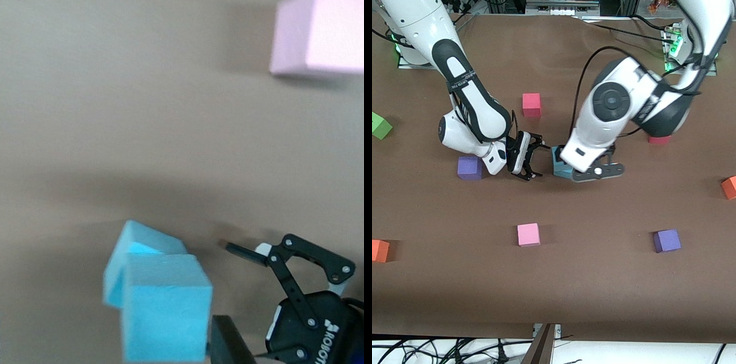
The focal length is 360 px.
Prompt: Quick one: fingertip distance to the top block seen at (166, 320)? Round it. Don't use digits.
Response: Nine centimetres

